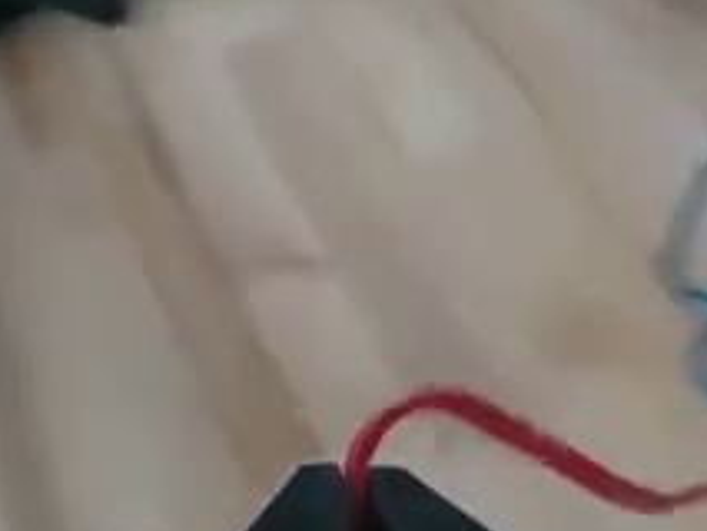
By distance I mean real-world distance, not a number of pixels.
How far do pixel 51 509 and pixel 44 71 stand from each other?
0.697 feet

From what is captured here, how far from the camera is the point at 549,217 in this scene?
36.2cm

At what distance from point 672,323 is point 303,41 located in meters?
0.193

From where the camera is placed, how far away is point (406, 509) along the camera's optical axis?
9.4 centimetres

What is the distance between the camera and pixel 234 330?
356mm

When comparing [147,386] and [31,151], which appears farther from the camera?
[31,151]

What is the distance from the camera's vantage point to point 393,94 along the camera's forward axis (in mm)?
412

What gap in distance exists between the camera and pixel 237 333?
35.4 cm

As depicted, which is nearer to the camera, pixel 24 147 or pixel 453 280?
pixel 453 280

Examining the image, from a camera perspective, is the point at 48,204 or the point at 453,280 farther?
the point at 48,204

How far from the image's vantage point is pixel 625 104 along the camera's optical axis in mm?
388

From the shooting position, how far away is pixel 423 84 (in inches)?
16.24

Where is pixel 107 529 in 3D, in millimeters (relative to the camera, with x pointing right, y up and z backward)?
(-75, -80, -317)

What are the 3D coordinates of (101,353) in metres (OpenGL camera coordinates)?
(-0.086, -0.030, -0.359)

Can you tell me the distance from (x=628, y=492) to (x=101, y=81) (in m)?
0.274

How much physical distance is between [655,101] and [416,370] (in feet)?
0.437

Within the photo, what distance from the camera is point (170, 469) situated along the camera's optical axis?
32.6cm
